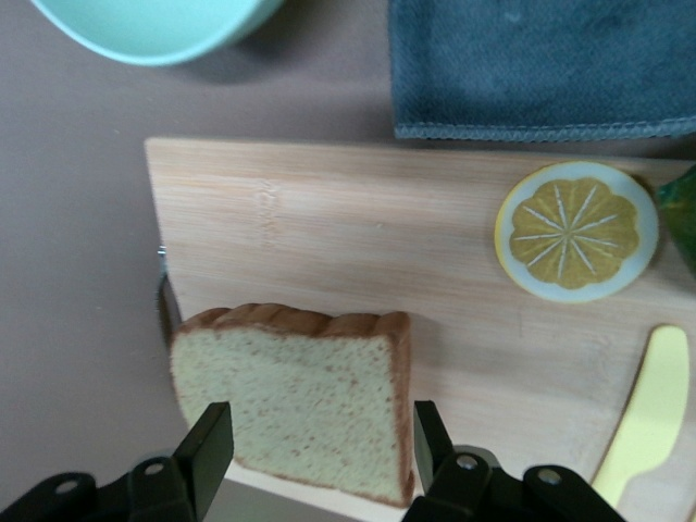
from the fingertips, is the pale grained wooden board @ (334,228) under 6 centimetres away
No
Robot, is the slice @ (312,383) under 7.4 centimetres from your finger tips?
Yes
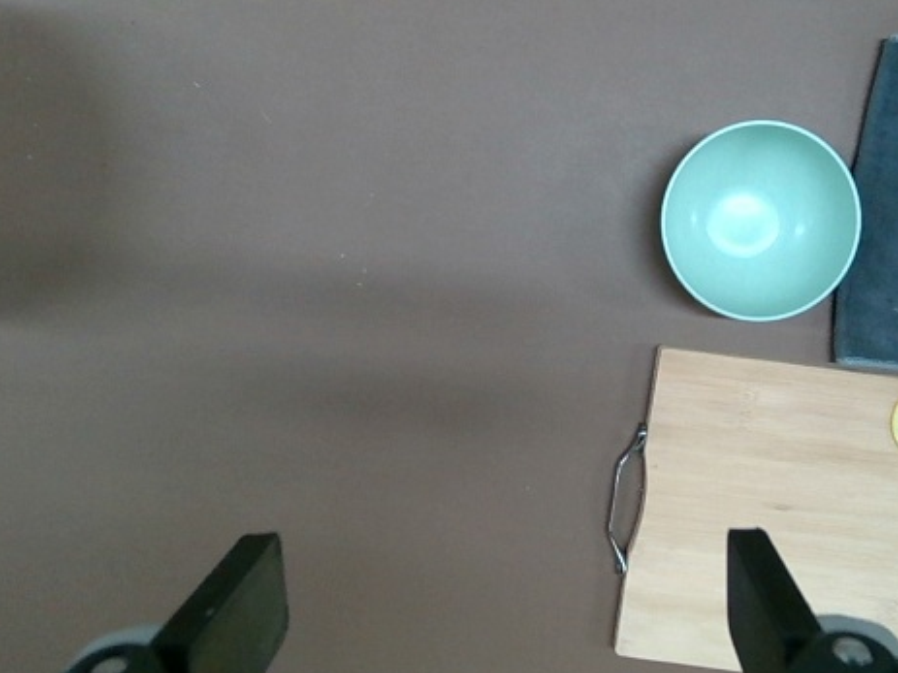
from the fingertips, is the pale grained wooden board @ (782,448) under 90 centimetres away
Yes
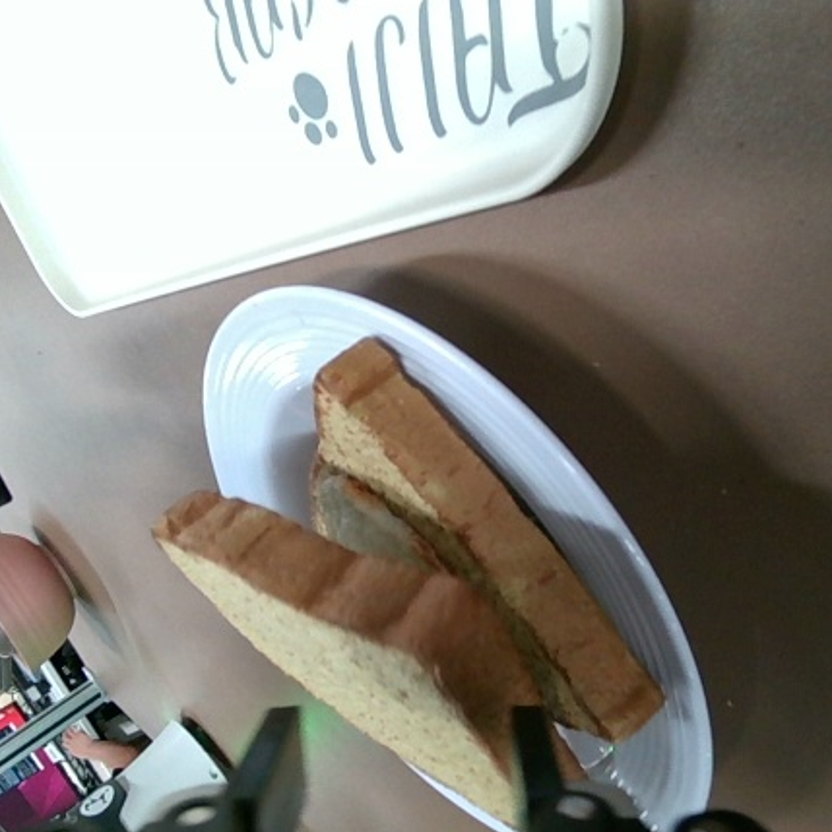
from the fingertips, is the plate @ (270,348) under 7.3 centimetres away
No
